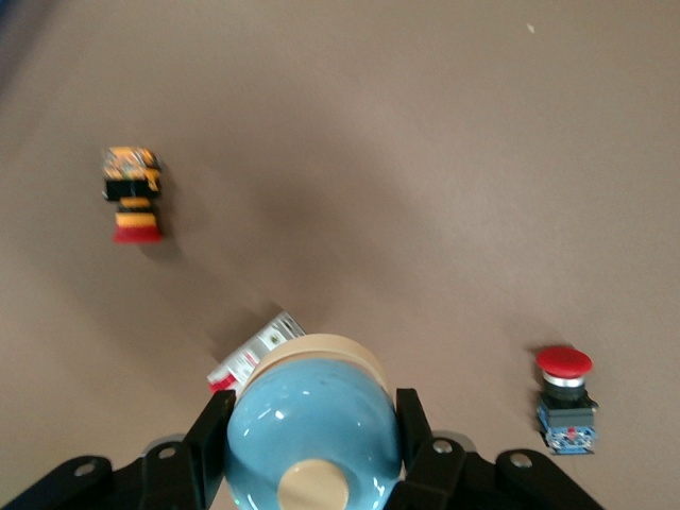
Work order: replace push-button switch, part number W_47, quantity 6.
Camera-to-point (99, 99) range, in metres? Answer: roughly 0.348 m
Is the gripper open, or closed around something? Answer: The black gripper's fingers are closed around a rounded, glossy object.
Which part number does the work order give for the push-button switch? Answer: W_47
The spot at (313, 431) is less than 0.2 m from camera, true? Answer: yes
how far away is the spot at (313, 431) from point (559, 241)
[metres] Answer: roughly 0.273 m
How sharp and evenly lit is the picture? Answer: The picture is a little soft, with blurry shadows on the surface and bright reflections on the glossy object.
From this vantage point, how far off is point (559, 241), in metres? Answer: roughly 0.318 m
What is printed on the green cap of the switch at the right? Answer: The cap of the switch at the right is red, not green, and no printing can be made out on it.
